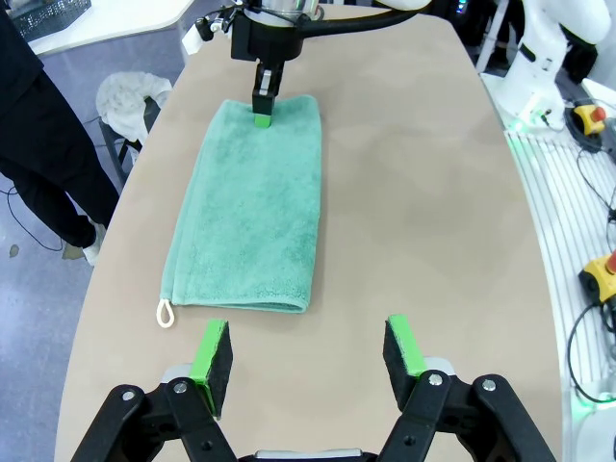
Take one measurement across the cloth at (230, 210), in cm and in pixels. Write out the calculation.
True size ≈ 17.9 cm
Endpoints: (182, 206), (318, 219)
Size in pixels = √((318 − 182)² + (219 − 206)²) = 137 px
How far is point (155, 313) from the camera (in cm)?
37.1
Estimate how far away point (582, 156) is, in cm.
70.5
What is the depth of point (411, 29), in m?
0.700
